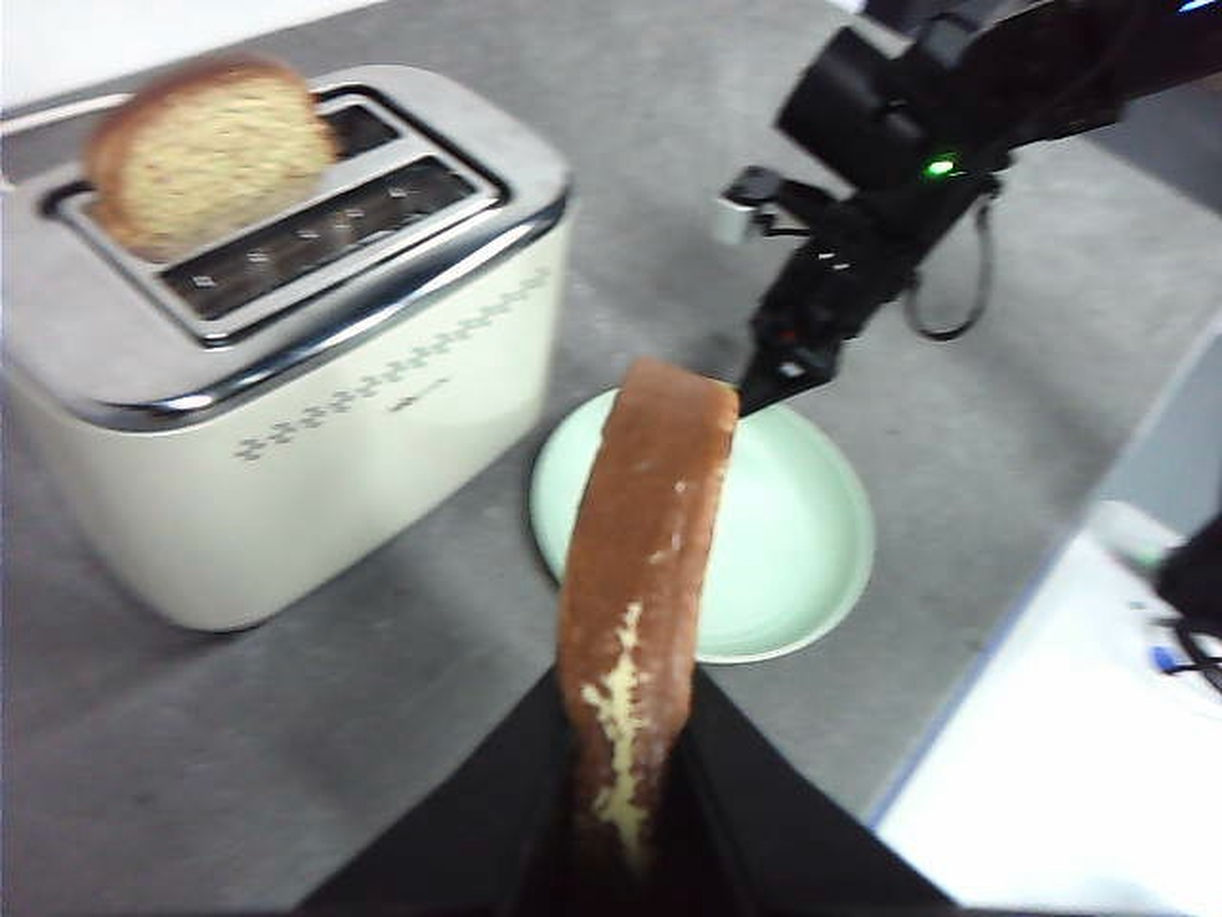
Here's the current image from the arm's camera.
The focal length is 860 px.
### How long do you think the bread near x=214, y=148 is?
10 centimeters

### In terms of distance to the camera, which is greater: the bread near x=214, y=148 or the plate?
The plate

### Camera distance of the toaster?
32 centimeters

